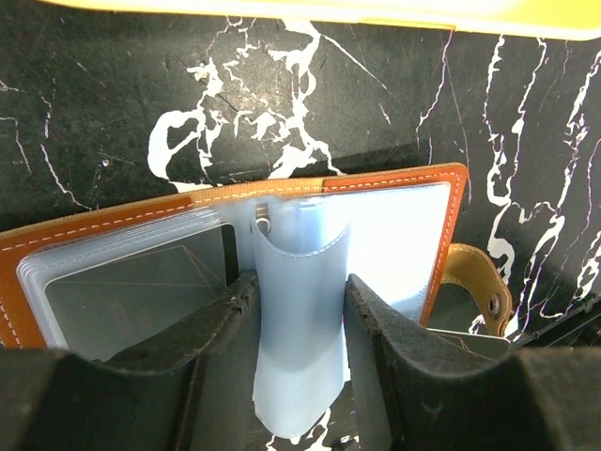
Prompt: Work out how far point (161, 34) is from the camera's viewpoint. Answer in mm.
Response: 102 mm

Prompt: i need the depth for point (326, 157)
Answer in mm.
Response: 141 mm

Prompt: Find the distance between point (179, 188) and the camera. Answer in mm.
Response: 123 mm

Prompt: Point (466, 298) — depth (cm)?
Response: 22.8 cm

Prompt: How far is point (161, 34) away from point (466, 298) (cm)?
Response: 20.1 cm

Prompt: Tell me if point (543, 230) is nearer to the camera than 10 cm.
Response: no

